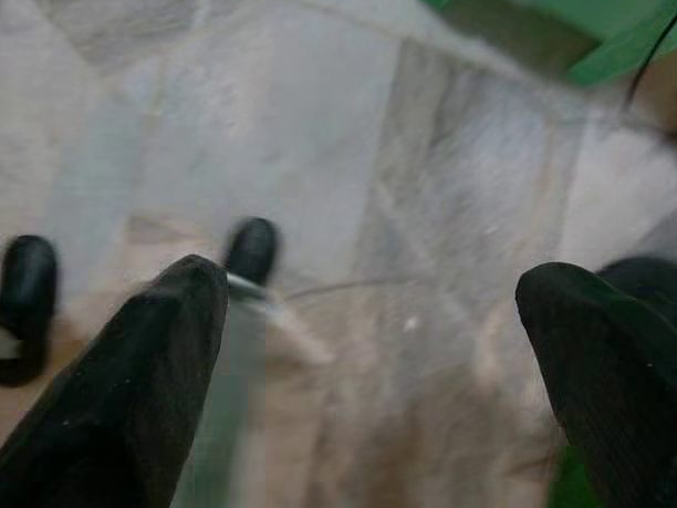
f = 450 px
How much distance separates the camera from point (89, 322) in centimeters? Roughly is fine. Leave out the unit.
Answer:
62
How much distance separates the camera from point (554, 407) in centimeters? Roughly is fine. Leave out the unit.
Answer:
9
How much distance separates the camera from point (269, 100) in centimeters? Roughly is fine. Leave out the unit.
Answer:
63
